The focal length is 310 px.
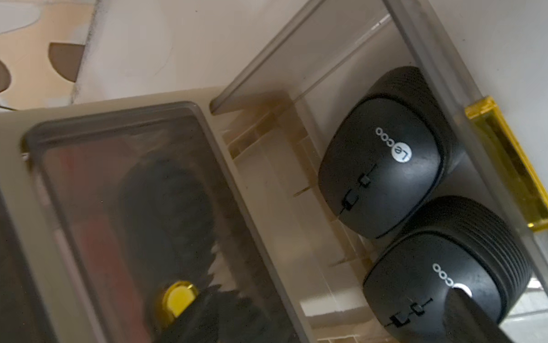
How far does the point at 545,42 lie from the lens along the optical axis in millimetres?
117

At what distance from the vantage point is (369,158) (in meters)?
0.152

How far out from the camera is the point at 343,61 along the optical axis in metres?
0.191

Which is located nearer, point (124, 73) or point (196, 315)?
point (196, 315)

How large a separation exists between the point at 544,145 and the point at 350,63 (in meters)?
0.114

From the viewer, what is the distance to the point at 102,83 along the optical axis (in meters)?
0.467

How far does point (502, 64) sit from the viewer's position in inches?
5.14

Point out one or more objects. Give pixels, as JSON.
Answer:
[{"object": "smoky clear plastic drawer", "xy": [405, 2]}]

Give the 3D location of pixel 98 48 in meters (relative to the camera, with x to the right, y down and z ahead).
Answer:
(-0.232, -0.158, 0.445)

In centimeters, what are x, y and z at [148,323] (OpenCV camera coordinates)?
(-4.2, 4.9, 12.4)

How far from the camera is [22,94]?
0.492m

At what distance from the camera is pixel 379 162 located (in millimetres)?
149

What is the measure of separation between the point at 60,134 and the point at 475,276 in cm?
18.0

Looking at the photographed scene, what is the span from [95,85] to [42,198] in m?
0.425

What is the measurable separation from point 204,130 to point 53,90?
46.1 centimetres

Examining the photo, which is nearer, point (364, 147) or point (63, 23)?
point (364, 147)

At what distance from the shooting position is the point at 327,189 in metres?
0.179

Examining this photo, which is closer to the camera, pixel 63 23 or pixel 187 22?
pixel 187 22
